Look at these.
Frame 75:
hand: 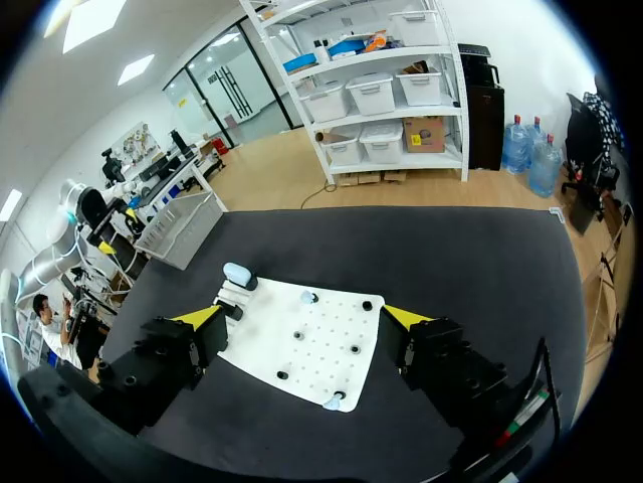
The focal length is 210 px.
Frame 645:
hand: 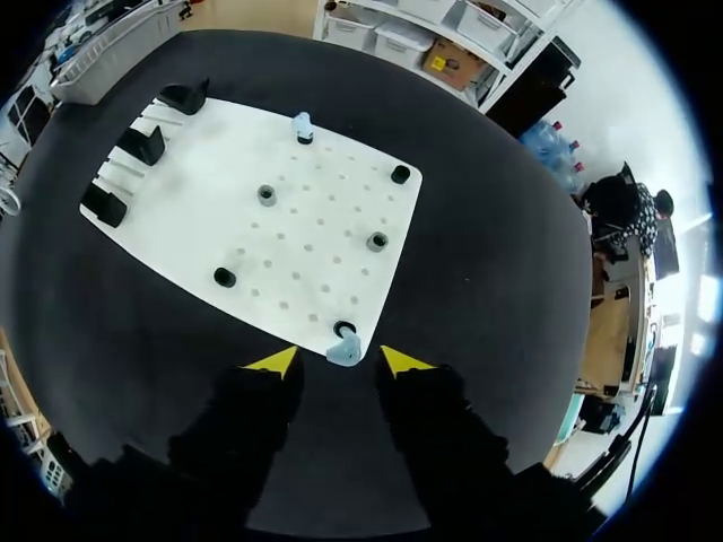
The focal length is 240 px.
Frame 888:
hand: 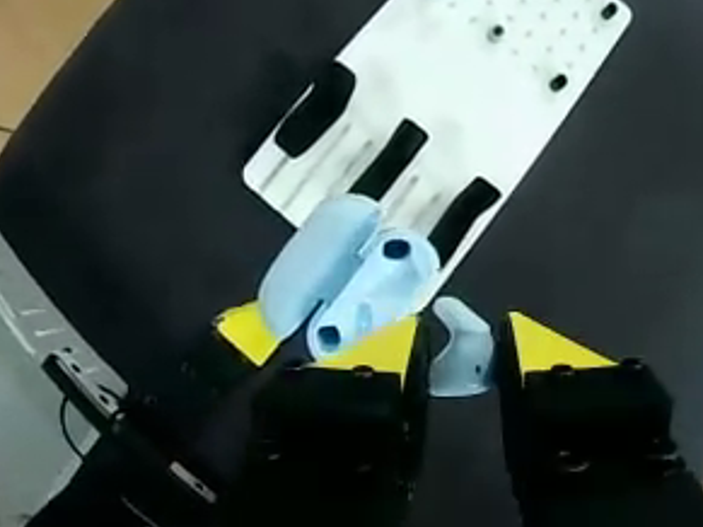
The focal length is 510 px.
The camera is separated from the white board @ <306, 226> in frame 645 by 155 mm.
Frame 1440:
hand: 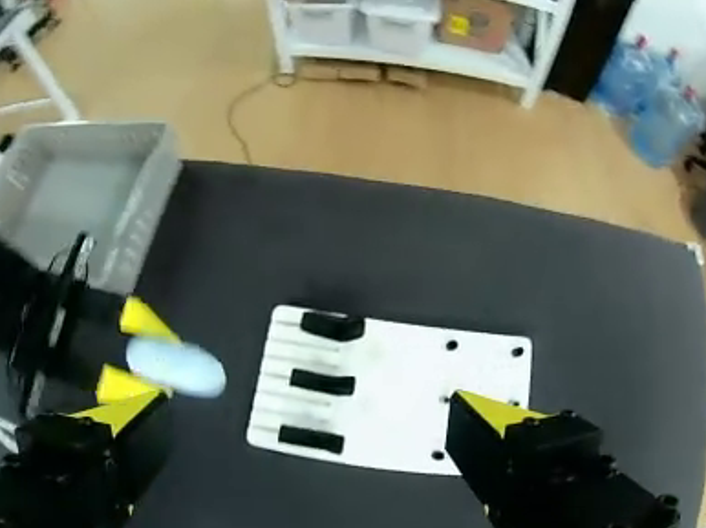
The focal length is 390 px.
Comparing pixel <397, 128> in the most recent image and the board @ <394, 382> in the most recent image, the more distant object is pixel <397, 128> in the most recent image.
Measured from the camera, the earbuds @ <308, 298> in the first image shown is 306 mm away.
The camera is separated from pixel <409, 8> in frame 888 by 341 mm.
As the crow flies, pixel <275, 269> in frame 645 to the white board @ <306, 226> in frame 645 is 35 mm.
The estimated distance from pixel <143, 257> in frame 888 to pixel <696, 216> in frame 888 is 440 mm.
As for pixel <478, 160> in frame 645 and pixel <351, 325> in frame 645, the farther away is pixel <478, 160> in frame 645.
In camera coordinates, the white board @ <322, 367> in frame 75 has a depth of 228 mm.
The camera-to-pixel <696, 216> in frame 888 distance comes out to 346 mm.
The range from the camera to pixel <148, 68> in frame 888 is 364 mm.
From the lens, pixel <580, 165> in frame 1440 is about 1452 mm away.
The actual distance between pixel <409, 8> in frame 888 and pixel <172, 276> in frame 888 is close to 268 mm.
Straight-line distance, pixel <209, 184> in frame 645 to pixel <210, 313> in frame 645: 92 mm.
